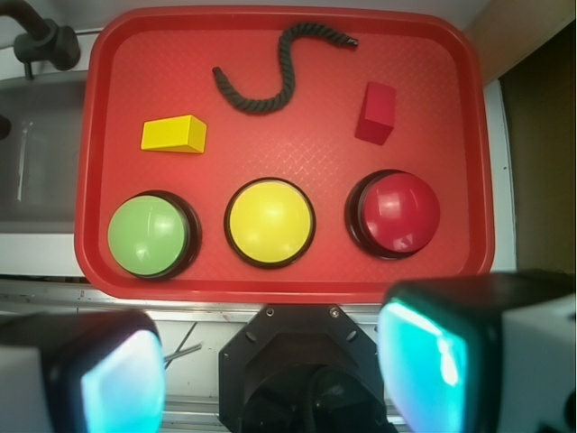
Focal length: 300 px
viewer distance to the small red wedge at (x=375, y=112) ... 28.7 centimetres
depth at the yellow button at (x=270, y=222) ... 26.0 centimetres
camera range to the red button at (x=399, y=212) ... 26.7 centimetres
estimated depth of the point at (x=123, y=234) ... 25.7 centimetres
depth of the green button at (x=148, y=237) ... 25.6 centimetres
the yellow button at (x=270, y=222) ↔ the point at (x=90, y=85) distance ... 23.8 centimetres
the point at (x=481, y=129) depth estimate ... 29.9 centimetres
depth of the point at (x=263, y=142) ... 30.2 centimetres
